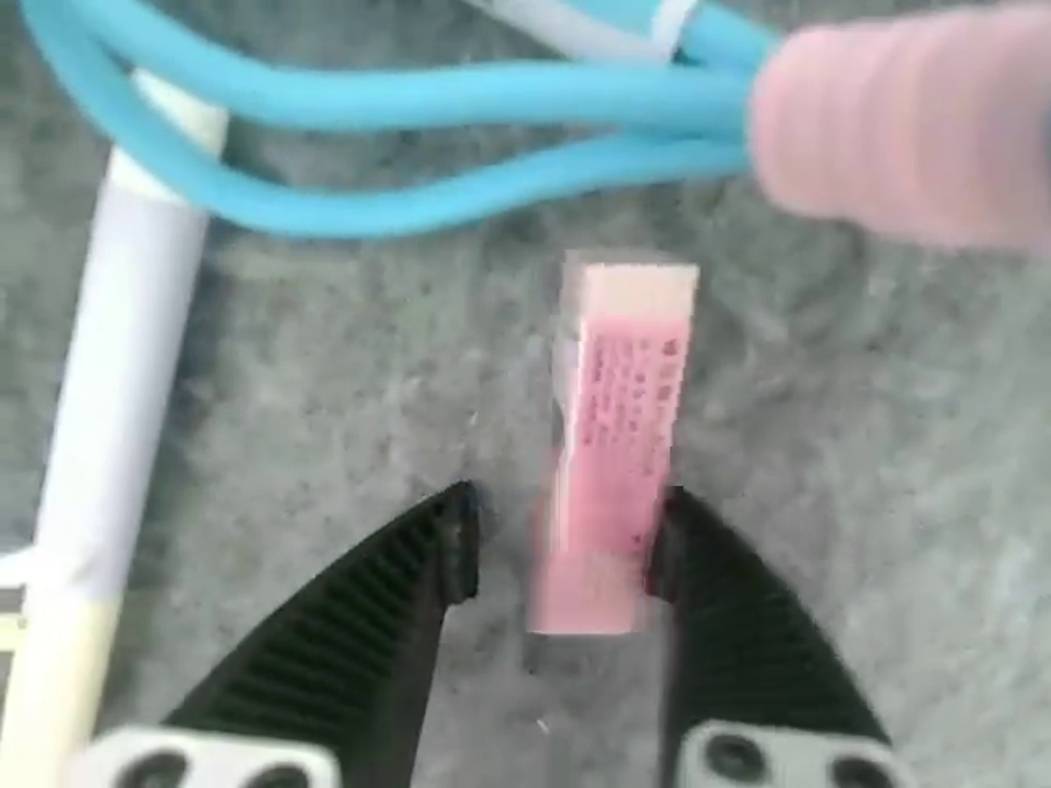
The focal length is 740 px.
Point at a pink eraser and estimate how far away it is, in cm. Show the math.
Position in the image: (611, 444)
Opposite edges: (562, 442), (669, 456)
Span in the image = sqrt((669 - 562)^2 + (456 - 442)^2) = 108 px
Real span: about 1.7 cm
Distance = focal length * real span / span in the image = 740 * 1.7 / 108 = 11.6 cm
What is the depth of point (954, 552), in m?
0.147
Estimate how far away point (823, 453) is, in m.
0.134
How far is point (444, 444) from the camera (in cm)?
11.9
